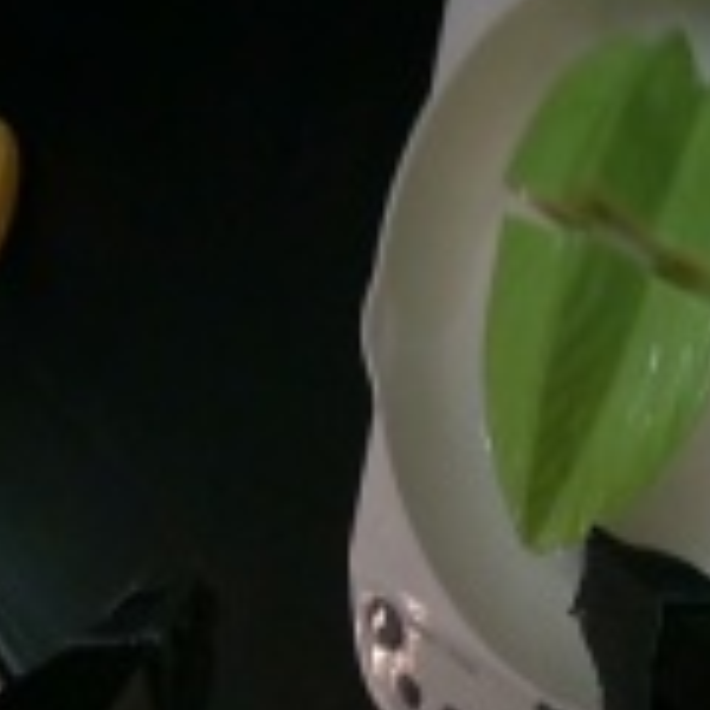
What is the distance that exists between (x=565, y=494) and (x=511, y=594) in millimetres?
30

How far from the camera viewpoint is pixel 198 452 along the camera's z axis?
0.316 m

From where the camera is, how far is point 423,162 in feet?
0.619

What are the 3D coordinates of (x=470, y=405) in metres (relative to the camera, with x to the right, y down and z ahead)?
(0.025, 0.009, 0.206)

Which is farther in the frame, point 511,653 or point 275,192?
point 275,192

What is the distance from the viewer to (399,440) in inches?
7.92

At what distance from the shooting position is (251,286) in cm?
29.9

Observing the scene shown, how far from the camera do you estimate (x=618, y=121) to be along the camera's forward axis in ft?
0.532

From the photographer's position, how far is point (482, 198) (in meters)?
0.196

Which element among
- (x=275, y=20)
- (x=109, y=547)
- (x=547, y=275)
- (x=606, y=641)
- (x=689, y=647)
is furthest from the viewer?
(x=109, y=547)

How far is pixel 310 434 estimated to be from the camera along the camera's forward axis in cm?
28.5

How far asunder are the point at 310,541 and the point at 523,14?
147mm

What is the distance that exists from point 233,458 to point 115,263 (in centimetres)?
7.7

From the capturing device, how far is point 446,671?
0.240 meters

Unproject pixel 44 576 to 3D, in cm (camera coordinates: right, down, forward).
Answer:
(-12.7, 6.8, 37.5)

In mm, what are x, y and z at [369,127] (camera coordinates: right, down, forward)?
(4, -48, 269)

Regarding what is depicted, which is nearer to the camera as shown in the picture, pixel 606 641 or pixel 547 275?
pixel 606 641

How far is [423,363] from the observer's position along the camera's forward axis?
203 millimetres

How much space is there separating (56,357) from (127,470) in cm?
5.1

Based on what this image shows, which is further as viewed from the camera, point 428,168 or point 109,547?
point 109,547

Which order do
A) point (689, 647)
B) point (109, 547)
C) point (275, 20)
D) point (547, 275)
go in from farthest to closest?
point (109, 547) > point (275, 20) > point (547, 275) > point (689, 647)

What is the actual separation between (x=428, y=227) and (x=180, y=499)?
15.9 cm

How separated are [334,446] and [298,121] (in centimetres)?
7.4
